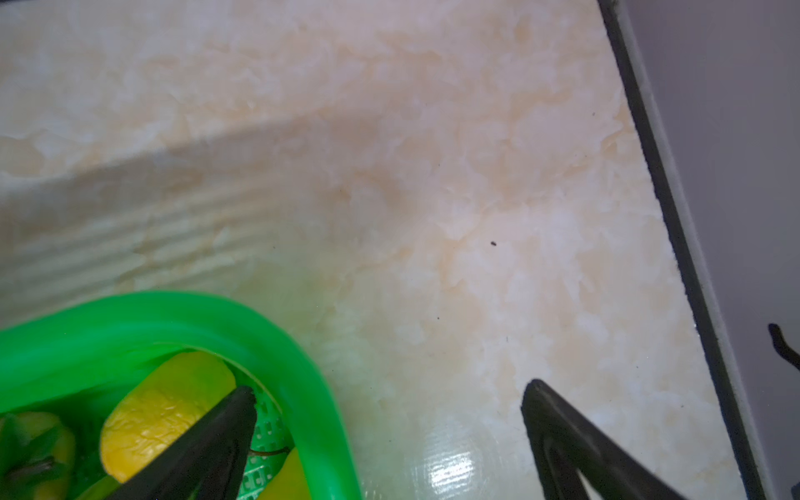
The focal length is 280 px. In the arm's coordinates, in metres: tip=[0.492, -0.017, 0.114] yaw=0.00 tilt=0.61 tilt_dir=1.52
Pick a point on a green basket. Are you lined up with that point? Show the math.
Green basket: pixel (81, 355)
Where the gripper would land if lowered vertically: (380, 339)
Offset right in the picture ≈ -0.100 m
Offset up in the picture ≈ 0.013 m (measured parallel to the ground, though from here the point appears below the landing spot)
Picture right, in the arm's axes = (cos(yaw), sin(yaw)) = (cos(0.00), sin(0.00)) = (1.000, 0.000)
Picture up, in the arm's axes = (-sin(yaw), cos(yaw)) = (0.000, 1.000)
Move = offset right · picture right + offset up · picture up = -0.100 · (1.000, 0.000) + 0.013 · (0.000, 1.000) = (-0.100, 0.013) m
New position = tip + move = (0.492, -0.017) + (-0.100, 0.013) = (0.392, -0.004) m
Length of the move = √((-0.100)² + 0.013²) = 0.101 m
Lined up (within 0.02 m)? 0.101 ≥ 0.02, so no
